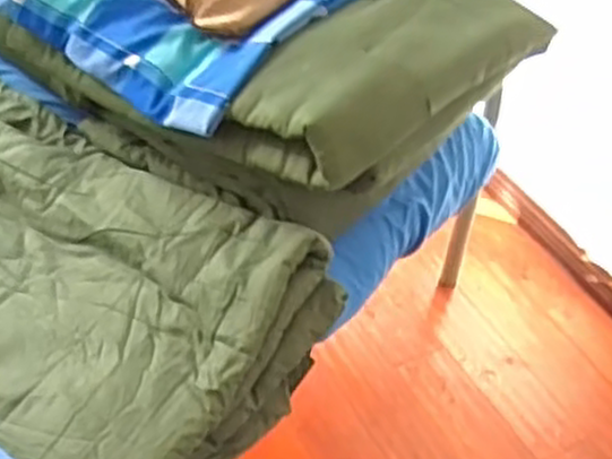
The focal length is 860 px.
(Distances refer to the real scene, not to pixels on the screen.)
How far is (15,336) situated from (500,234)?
1.368 m

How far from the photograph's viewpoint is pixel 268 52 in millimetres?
1094

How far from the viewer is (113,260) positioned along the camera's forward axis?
1.140 m

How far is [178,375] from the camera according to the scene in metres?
0.994

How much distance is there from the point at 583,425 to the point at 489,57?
1034mm

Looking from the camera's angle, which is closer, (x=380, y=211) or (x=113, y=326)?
(x=113, y=326)

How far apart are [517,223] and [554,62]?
0.393 meters

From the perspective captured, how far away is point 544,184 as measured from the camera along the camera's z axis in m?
2.129

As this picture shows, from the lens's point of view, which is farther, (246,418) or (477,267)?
(477,267)

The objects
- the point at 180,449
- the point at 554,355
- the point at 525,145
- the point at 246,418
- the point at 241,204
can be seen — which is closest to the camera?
the point at 180,449

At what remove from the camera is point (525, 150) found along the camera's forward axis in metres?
2.175

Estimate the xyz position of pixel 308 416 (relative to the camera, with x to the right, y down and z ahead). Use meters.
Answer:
(0.003, 0.385, 1.775)

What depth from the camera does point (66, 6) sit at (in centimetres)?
121.6

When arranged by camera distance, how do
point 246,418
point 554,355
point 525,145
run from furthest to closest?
point 525,145 → point 554,355 → point 246,418

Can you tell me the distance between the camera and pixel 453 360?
185.8cm

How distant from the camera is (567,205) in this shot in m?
2.093

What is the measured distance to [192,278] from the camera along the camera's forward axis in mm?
1068

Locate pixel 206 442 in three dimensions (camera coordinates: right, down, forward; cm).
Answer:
(-11.5, 24.5, 98.2)

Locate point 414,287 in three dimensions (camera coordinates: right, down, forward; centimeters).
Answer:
(24.8, 13.5, 202.7)

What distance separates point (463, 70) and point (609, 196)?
1051mm

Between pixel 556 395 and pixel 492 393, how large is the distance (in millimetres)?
201

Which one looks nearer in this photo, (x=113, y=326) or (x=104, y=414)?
(x=104, y=414)

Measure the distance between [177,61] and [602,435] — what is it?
1.228 meters
